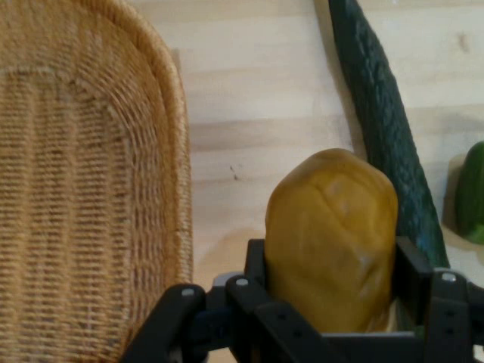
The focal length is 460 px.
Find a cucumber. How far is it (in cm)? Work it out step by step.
Location: (382, 128)
Edges: (364, 141), (409, 127)
Apparent size = sqrt((409 - 364)^2 + (141 - 127)^2) = 47 px
Physical size ≈ 3.5 cm
Depth = focal length * physical size / apparent size = 460 * 3.5 / 47 = 34.3 cm
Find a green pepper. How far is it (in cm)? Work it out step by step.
Location: (473, 193)
Edges: (468, 150), (468, 241)
Apparent size = 241 - 150 = 91 px
Physical size ≈ 6.9 cm
Depth = focal length * physical size / apparent size = 460 * 6.9 / 91 = 34.9 cm
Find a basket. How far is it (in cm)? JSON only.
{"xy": [91, 189], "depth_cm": 33.3}
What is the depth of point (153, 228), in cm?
32.2
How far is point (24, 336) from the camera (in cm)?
30.1
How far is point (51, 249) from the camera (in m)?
0.32
